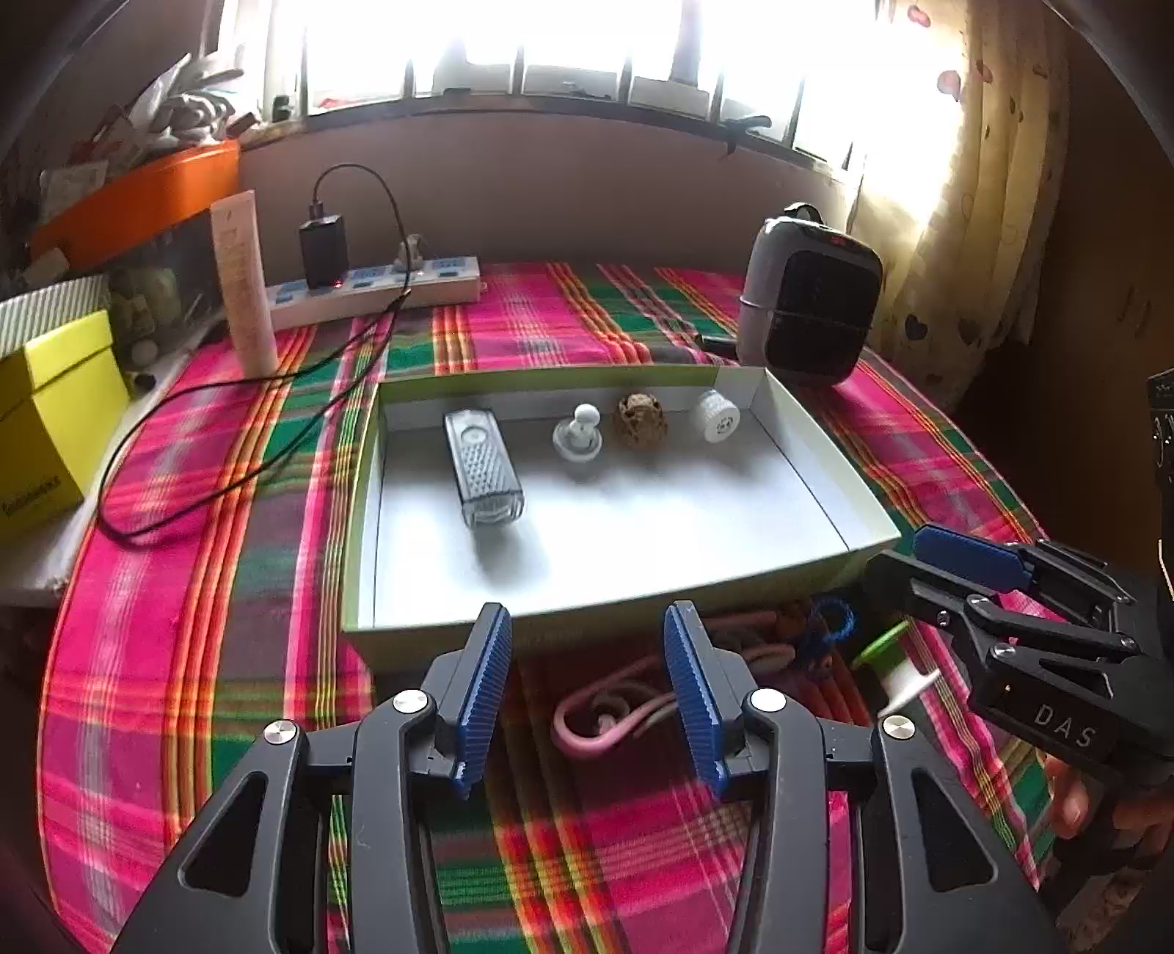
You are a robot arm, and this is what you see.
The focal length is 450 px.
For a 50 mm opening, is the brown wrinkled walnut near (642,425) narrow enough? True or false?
true
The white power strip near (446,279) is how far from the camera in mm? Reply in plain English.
About 361 mm.
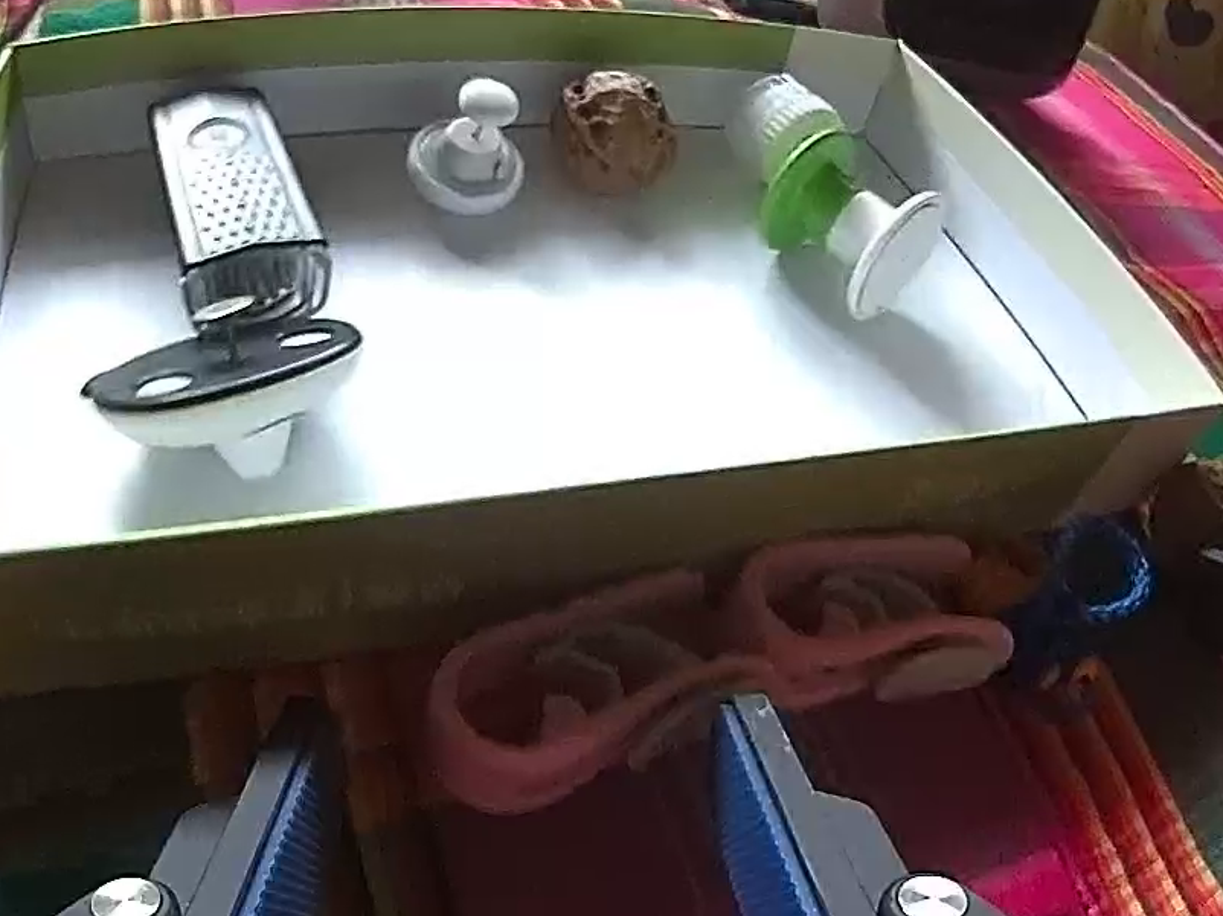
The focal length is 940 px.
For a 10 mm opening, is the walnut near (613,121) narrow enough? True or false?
false
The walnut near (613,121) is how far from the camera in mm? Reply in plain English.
About 201 mm.
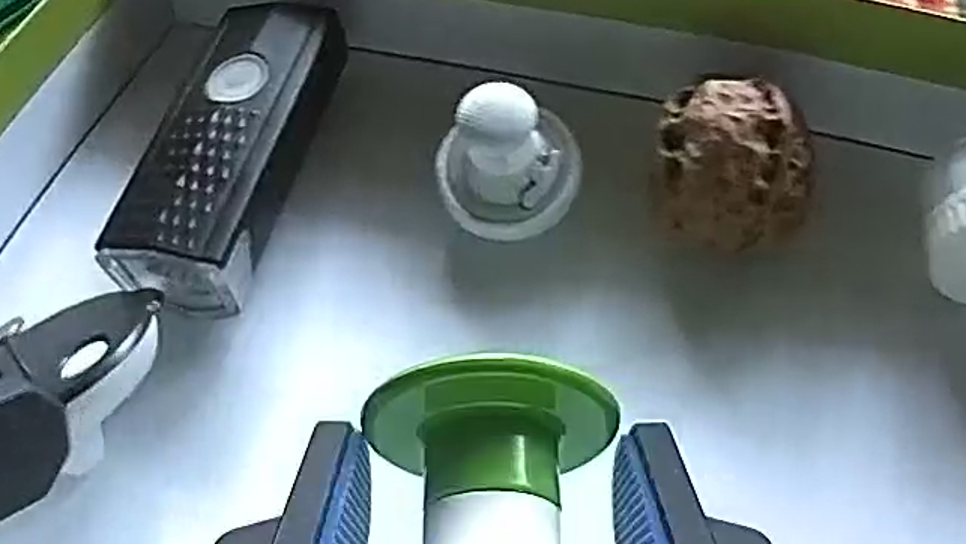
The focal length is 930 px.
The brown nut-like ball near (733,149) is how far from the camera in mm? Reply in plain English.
About 141 mm.
